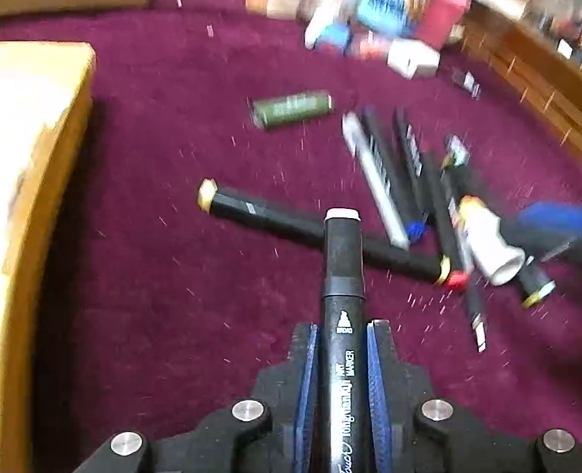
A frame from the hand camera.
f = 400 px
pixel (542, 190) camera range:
14.7 inches
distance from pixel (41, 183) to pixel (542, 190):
17.5 inches
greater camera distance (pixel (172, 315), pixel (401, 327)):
Pixel (401, 327)
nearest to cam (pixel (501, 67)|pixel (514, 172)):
Pixel (514, 172)
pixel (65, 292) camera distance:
6.3 inches
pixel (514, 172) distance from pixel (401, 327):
11.1 inches
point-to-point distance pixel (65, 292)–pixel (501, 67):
52.6 inches
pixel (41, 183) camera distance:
5.6 inches
